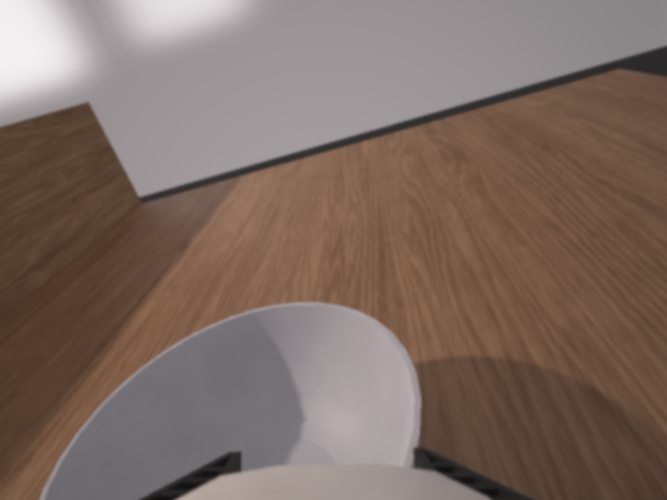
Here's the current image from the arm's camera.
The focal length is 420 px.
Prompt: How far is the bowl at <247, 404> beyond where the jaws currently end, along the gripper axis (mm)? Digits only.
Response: 178

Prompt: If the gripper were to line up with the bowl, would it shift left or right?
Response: left

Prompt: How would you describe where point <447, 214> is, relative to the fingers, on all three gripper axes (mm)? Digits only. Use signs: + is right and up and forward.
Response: (148, 119, 384)

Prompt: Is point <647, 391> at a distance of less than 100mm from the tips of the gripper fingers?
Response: Nope

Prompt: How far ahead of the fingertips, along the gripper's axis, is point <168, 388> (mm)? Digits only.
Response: 166

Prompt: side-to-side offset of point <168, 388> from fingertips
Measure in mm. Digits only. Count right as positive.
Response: -107

